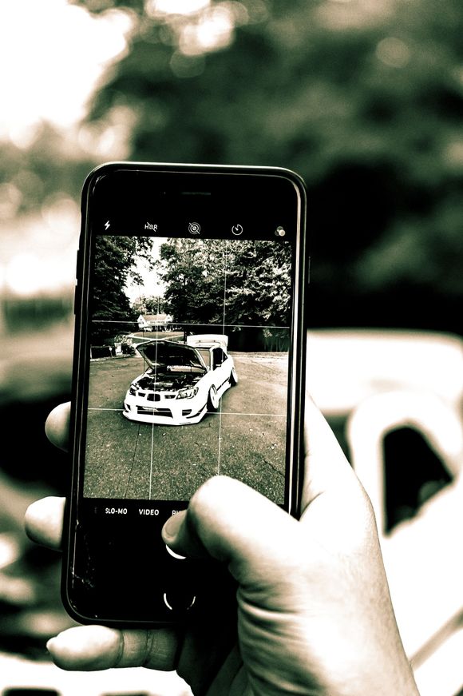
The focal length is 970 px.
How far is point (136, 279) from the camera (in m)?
0.291
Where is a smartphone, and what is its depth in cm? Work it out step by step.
Location: (177, 373)
Endpoints: (132, 622), (215, 169)
Size in the image = √((215 − 132)² + (622 − 169)²) = 461 px
Actual size ≈ 13.8 cm
Distance = focal length × actual size ÷ size in the image = 970 × 13.8 ÷ 461 = 29.0 cm
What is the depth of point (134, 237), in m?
0.293
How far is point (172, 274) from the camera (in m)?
0.292
